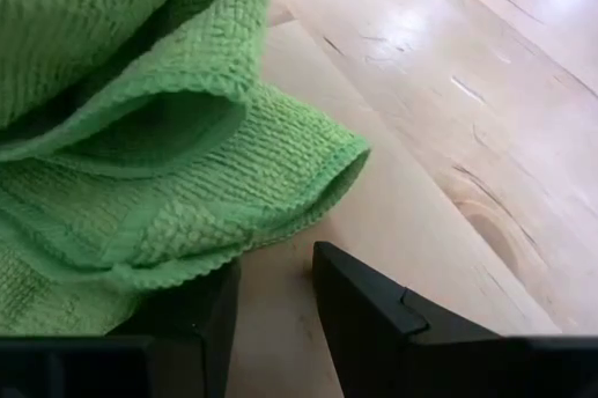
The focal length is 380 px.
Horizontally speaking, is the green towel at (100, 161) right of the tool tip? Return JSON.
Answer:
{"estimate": false}
